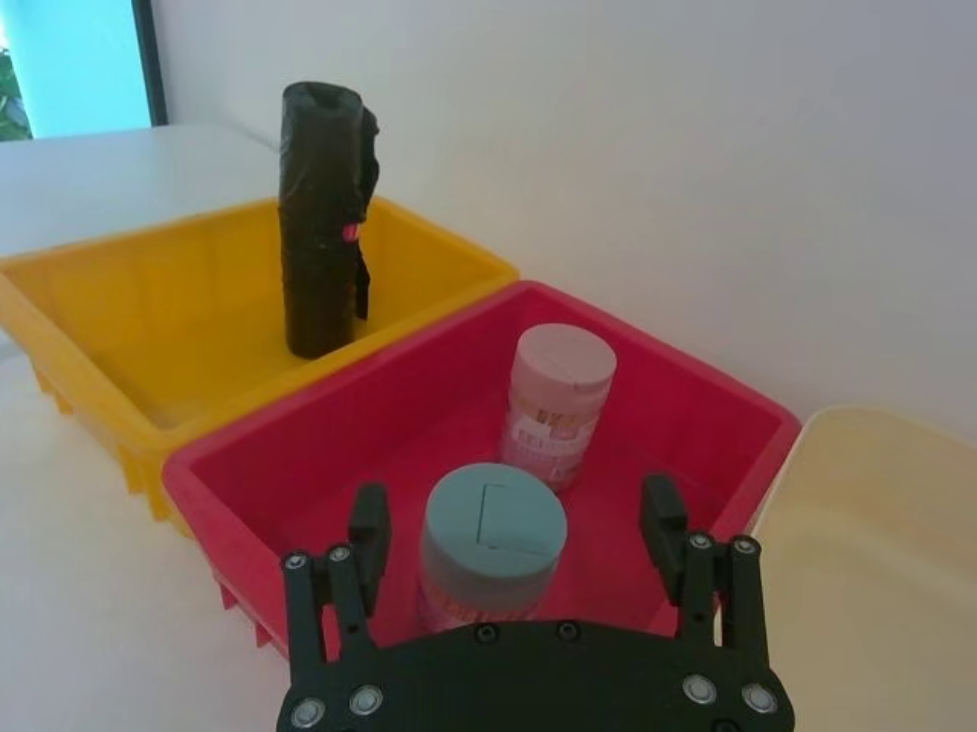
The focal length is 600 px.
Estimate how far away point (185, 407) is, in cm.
33.0
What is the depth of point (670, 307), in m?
0.420
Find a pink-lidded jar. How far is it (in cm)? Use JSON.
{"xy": [565, 366], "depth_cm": 28.2}
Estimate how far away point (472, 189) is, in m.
0.494
